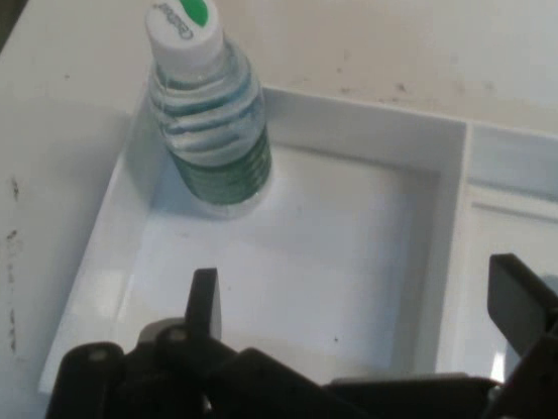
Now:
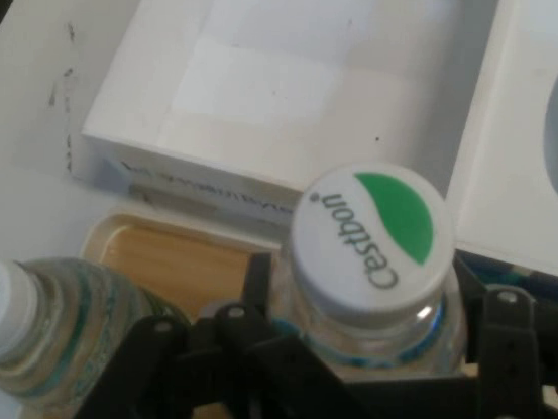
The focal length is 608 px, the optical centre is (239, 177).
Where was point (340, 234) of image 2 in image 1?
moved
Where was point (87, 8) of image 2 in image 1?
[32, 163]
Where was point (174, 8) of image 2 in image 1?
[131, 195]
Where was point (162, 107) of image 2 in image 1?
[115, 290]
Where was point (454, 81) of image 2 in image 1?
[401, 272]
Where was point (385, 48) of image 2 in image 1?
[336, 232]
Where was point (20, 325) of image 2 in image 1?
out of view
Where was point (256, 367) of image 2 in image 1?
on the gripper
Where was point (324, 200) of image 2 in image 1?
moved
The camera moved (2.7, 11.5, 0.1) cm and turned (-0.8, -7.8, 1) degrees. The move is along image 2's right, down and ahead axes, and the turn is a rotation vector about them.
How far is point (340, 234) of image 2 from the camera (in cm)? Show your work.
In image 1: it moved, so can't triangulate
Depth by eye ≈ 13.4 cm
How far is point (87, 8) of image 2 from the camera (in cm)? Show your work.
In image 1: (32, 163)
Lens distortion: small
Without the rotation = (32, 163) rotated by (0.8, 7.8, -1) degrees = (120, 158)
Disparity in y = 158 - 8 = 150 px
Pixels from centre = 158 - 177 = -19 px
Depth = (focal length * move down - pixels from centre * move ahead) / disparity = (608 * 11.5 - (-19) * 0.1) / 150 = (6992 - (-1.9)) / 150 = 6993.9 / 150 = 46.6 cm
